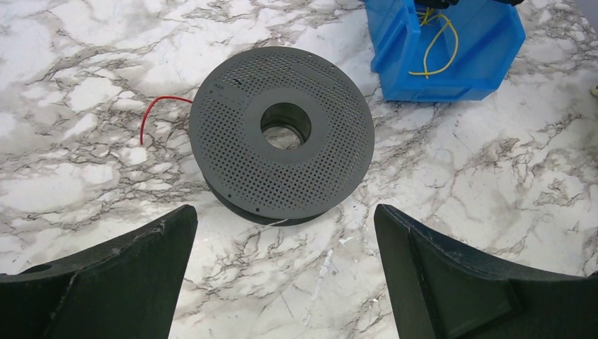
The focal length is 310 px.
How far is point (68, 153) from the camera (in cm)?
34.1
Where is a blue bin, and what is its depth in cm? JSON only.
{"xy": [451, 49], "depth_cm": 47.2}
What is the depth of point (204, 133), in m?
0.31
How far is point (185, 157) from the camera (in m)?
0.36
